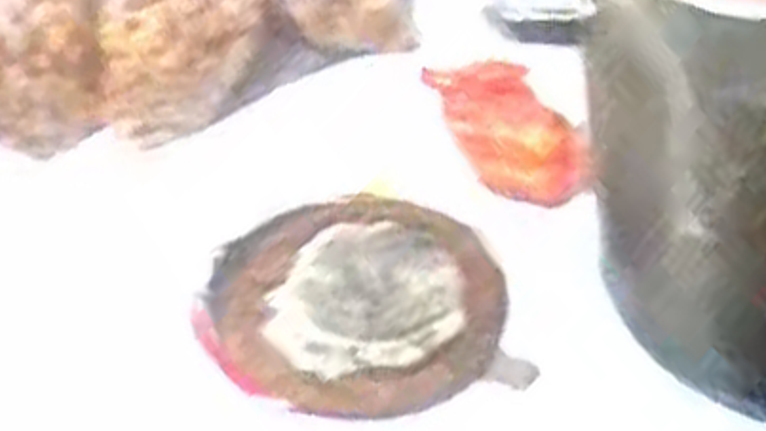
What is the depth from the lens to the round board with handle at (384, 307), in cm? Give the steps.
Edge pixels: (191, 315), (508, 313)
Physical size across the view ~ 20.7 cm
Size in pixels = sqrt((508 - 191)**2 + (315 - 313)**2) = 317 px
Focal length ~ 1460 px
Distance from the camera = focal length * physical size / size in pixels = 1460 * 20.7 / 317 = 95.3 cm
